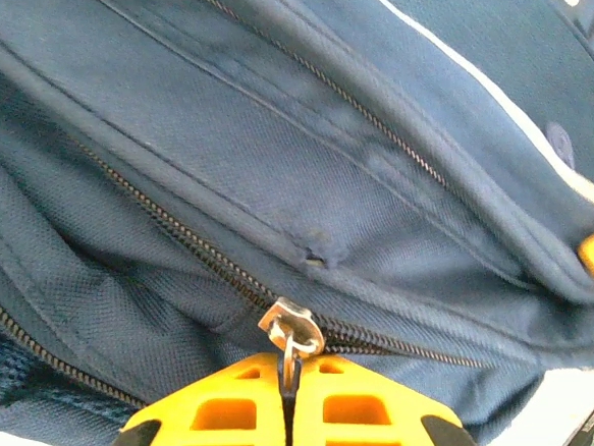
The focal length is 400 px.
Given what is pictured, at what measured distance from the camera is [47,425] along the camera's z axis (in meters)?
0.091

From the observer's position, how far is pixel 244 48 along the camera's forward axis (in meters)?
0.093

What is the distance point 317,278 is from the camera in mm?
85

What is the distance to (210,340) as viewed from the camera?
0.305 feet

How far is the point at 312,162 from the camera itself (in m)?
0.093

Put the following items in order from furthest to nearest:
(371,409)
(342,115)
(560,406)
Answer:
(560,406) > (342,115) > (371,409)

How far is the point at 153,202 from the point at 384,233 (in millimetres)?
54

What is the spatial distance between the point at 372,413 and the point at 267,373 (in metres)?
0.021

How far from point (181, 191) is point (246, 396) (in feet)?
0.135

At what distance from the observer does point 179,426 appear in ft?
0.202

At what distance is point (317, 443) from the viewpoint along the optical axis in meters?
0.057

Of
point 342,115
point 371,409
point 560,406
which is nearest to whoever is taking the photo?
point 371,409

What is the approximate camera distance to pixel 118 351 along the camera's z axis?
8.7 centimetres

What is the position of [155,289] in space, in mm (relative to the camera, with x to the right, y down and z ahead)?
(-34, 16, 93)

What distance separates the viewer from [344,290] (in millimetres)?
86

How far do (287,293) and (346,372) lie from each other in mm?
20

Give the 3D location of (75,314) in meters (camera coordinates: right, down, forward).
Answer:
(-0.049, 0.020, 0.086)

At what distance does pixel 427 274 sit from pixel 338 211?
0.096 ft

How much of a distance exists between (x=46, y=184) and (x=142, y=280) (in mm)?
30

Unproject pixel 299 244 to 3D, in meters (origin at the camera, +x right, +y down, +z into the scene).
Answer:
(0.000, 0.005, 0.085)

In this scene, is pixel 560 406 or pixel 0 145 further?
pixel 560 406
